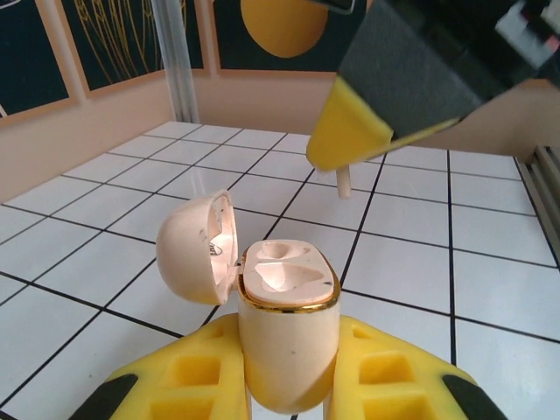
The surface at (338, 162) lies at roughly 6.0 inches from the camera.
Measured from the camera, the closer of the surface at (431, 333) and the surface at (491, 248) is the surface at (431, 333).
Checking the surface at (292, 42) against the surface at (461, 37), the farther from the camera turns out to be the surface at (292, 42).
